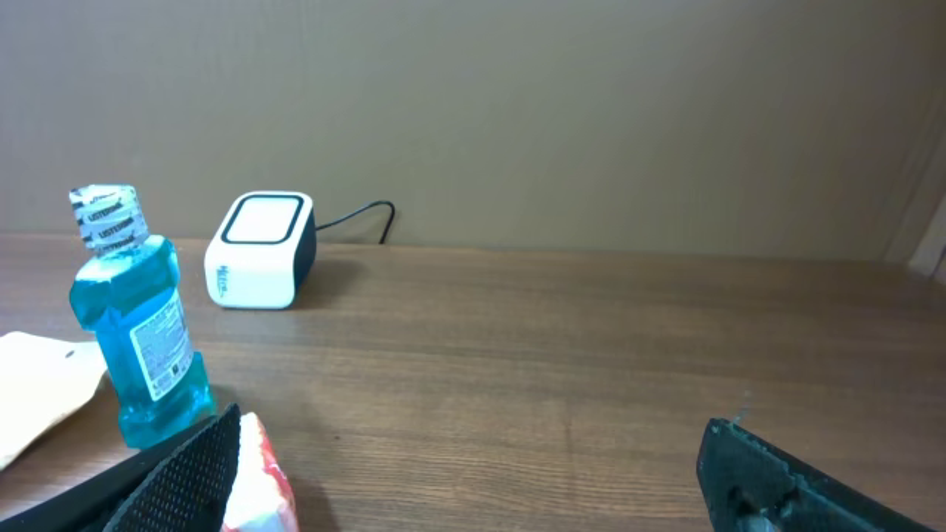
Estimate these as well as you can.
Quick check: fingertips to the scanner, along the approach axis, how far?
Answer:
36.2 cm
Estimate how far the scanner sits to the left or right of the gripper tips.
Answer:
left: 20.4 cm
